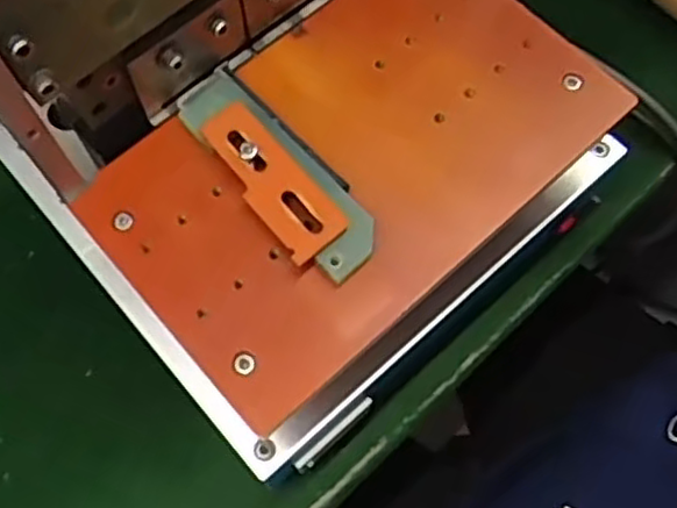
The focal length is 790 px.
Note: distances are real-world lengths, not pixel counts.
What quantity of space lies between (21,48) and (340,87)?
0.153 m

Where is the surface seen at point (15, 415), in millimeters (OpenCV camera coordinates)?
(-176, 88, 432)

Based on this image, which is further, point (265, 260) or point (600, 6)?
point (600, 6)

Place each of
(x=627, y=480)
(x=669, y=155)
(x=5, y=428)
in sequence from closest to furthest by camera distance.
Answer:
1. (x=627, y=480)
2. (x=5, y=428)
3. (x=669, y=155)

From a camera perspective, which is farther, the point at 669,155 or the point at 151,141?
the point at 669,155

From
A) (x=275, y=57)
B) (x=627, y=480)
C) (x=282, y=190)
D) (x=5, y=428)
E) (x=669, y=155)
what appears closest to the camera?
(x=627, y=480)

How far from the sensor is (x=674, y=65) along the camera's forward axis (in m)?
0.497

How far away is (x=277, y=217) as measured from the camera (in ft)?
1.107

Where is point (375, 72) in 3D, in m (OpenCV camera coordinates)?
(0.017, -0.086, 0.374)

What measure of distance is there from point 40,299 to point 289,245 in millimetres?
197

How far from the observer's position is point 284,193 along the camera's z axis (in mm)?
341

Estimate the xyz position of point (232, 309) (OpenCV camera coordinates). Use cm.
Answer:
(-4.6, 2.4, 34.1)

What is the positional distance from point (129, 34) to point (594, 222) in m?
0.286

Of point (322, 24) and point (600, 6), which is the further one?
point (600, 6)

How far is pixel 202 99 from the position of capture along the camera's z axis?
14.17 inches

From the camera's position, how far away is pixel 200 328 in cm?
33.6

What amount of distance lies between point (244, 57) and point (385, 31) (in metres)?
0.069

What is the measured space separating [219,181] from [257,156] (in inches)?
0.90

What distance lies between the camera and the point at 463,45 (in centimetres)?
37.8

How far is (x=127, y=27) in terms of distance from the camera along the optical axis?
302mm

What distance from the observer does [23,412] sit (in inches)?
17.05

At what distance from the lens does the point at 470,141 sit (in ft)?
1.196

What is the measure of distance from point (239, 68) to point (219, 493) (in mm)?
219
